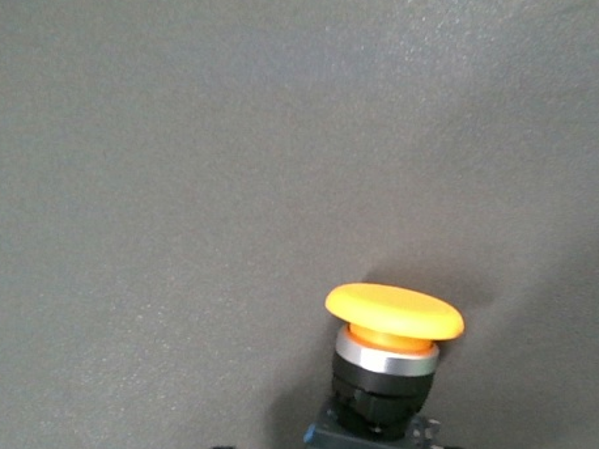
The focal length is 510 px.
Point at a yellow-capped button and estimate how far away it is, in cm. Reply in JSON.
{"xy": [390, 318], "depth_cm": 13.2}
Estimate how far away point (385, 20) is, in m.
0.15
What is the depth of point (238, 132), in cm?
15.8
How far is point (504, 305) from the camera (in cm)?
16.0
